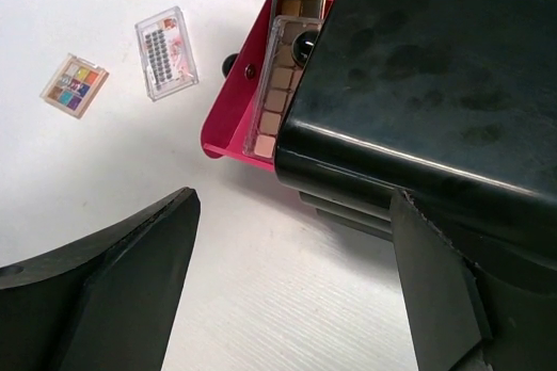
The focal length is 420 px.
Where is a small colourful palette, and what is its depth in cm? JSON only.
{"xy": [70, 92], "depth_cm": 54.7}
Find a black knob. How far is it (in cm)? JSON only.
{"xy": [301, 45], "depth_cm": 30.1}
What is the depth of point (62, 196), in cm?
49.7
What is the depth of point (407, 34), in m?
0.253
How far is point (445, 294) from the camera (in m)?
0.092
